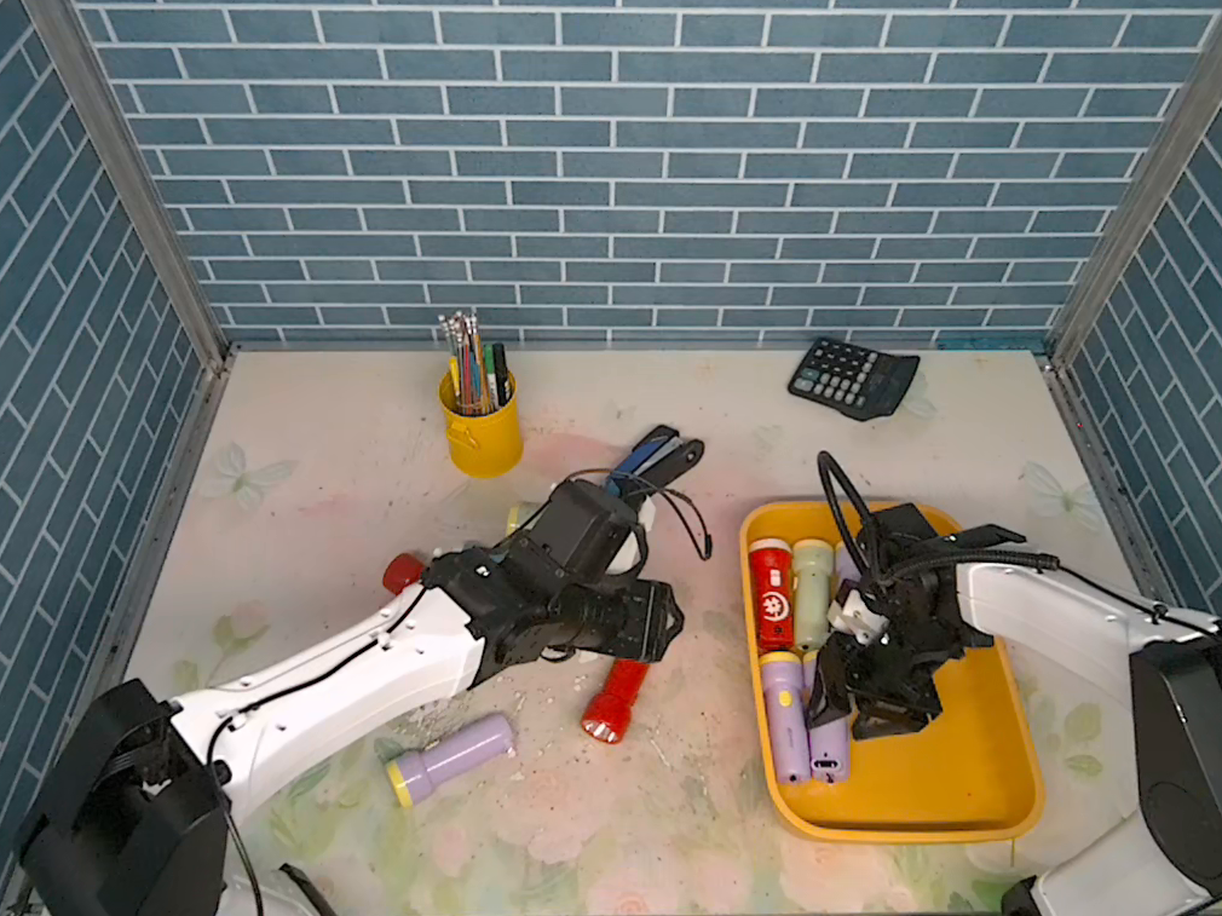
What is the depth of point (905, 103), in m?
1.00
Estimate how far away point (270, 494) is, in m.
1.09
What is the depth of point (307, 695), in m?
0.49
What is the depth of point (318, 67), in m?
0.97
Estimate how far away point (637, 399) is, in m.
1.19
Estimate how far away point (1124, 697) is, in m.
0.50
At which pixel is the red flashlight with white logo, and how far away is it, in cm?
(771, 563), 98.6 cm
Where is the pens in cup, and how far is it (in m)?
(479, 380), 1.054 m
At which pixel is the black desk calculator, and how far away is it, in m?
(859, 384), 1.175 m
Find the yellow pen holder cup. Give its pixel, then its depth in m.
(488, 447), 1.053 m
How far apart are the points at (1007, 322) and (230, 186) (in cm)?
105.4
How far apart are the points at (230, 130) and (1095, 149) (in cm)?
101.1
